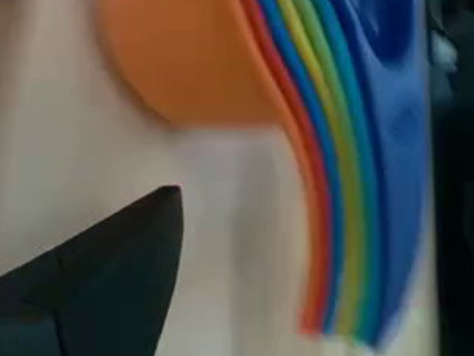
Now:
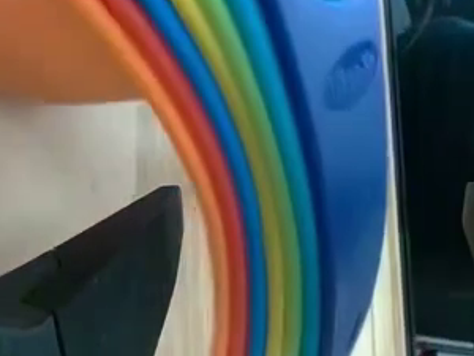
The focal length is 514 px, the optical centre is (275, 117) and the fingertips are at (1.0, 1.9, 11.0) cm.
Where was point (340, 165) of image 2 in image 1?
[397, 181]
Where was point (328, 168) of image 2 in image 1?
[390, 182]
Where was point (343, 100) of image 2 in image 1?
[402, 138]
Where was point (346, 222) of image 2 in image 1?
[400, 218]
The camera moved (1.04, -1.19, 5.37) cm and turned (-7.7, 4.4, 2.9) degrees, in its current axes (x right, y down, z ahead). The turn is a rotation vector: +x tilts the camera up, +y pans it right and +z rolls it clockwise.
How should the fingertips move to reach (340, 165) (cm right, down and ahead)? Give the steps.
Same point in image 1: (397, 181)
Lens distortion: small
Corrected for the turn = (397, 181) rotated by (7.7, -4.4, -2.9) degrees = (357, 106)
Disparity in y = 106 - 165 = -59 px
Pixels from centre = 106 - 117 = -11 px
Depth = (focal length * move down - pixels from centre * move ahead) / disparity = (514 * (-1.19) - (-11) * 5.37) / (-59) = (-611.66 - (-59.07)) / (-59) = -552.59 / (-59) = 9.4 cm
Right of the camera = (x - centre x) * depth / focal length = (340 - 275) * 9.4 / 514 = 1.2 cm
Down from the camera = (y - centre y) * depth / focal length = (165 - 117) * 9.4 / 514 = 0.9 cm
Offset = (right, down, depth) - fingertips = (1.2, 0.9, 9.4) - (1.0, 1.9, 11.0) = (0.2, -1.0, -1.6) cm
Between the fingers? maybe
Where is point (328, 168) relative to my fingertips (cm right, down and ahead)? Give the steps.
Same point in image 1: (390, 182)
Lens distortion: small
Corrected for the turn = (390, 182) rotated by (7.7, -4.4, -2.9) degrees = (350, 107)
Disparity in y = 107 - 168 = -61 px
Pixels from centre = 107 - 117 = -10 px
Depth = (focal length * move down - pixels from centre * move ahead) / disparity = (514 * (-1.19) - (-10) * 5.37) / (-61) = (-611.66 - (-53.7)) / (-61) = -557.96 / (-61) = 9.1 cm
Right of the camera = (x - centre x) * depth / focal length = (328 - 275) * 9.1 / 514 = 0.9 cm
Down from the camera = (y - centre y) * depth / focal length = (168 - 117) * 9.1 / 514 = 0.9 cm
Offset = (right, down, depth) - fingertips = (0.9, 0.9, 9.1) - (1.0, 1.9, 11.0) = (-0.1, -1.0, -1.9) cm
Between the fingers? maybe
